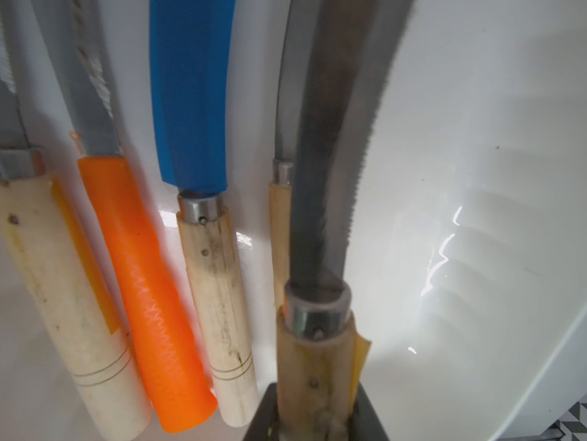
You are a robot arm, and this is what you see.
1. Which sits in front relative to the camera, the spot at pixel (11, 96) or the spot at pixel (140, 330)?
The spot at pixel (11, 96), by the look of it.
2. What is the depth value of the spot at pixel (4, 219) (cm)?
The depth is 8.8 centimeters.
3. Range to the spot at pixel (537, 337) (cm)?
The camera is 13.0 centimeters from the spot at pixel (537, 337).
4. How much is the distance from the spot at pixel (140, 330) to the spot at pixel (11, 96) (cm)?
My estimate is 9.5 centimeters.
